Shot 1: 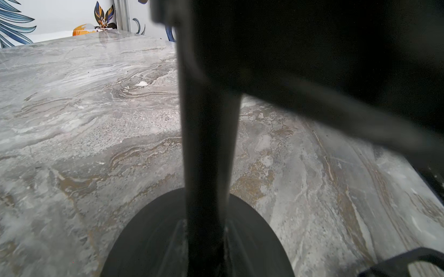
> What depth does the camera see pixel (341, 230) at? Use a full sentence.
The distance from the camera to pixel (341, 230) is 16.2 cm.
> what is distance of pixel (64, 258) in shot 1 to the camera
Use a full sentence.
From where the picture was taken, pixel (64, 258) in shot 1 is about 10.8 cm away.
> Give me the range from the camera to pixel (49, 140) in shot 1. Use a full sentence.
From where the picture was taken, pixel (49, 140) in shot 1 is about 16.7 cm away.
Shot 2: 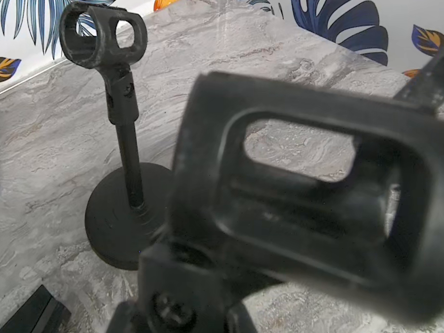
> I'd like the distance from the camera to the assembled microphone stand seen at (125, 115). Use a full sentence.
In this image, the depth of the assembled microphone stand seen at (125, 115) is roughly 24.1 cm.
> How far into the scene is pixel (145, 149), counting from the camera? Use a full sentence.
In camera coordinates, pixel (145, 149) has a depth of 40.8 cm.
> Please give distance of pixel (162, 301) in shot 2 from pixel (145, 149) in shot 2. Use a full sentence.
The estimated distance from pixel (145, 149) in shot 2 to pixel (162, 301) in shot 2 is 34.8 cm.
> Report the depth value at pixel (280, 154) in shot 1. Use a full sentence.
The distance from the camera to pixel (280, 154) in shot 1 comes out to 21.8 cm.
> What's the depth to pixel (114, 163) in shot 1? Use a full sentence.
The distance between the lens and pixel (114, 163) in shot 1 is 16.4 cm.
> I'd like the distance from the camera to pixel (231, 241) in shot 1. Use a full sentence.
From the lens, pixel (231, 241) in shot 1 is about 7.8 cm away.
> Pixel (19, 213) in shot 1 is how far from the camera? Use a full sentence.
The distance between the lens and pixel (19, 213) in shot 1 is 11.9 cm.
